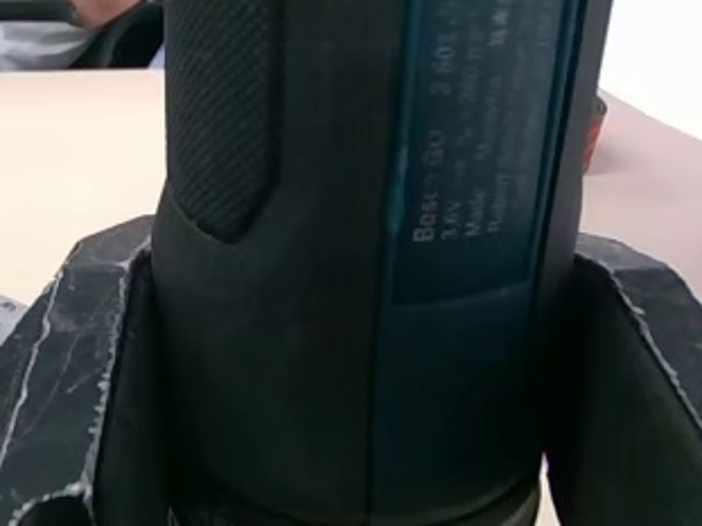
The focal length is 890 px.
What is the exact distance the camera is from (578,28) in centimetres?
6.3

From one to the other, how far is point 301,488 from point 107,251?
0.03 meters

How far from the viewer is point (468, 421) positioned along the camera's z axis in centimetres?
7.4

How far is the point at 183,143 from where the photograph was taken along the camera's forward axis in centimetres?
6.6

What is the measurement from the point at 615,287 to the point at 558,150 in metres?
0.01

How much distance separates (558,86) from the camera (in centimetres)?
6.3

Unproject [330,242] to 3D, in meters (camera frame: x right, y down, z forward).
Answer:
(-0.001, -0.002, 0.063)

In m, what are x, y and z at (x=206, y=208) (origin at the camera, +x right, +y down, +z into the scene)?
(-0.011, -0.004, 0.066)

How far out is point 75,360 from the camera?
0.07 metres

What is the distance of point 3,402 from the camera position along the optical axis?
0.06 metres

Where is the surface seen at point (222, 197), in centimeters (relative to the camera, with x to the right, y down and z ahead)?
(-0.9, -0.5, 6.4)

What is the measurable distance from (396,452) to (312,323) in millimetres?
14

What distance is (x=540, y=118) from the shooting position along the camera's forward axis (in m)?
0.06

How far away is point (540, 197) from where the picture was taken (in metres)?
0.07

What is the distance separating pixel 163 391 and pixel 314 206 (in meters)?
0.03

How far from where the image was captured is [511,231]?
0.219 feet

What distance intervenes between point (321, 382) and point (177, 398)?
1.6 centimetres
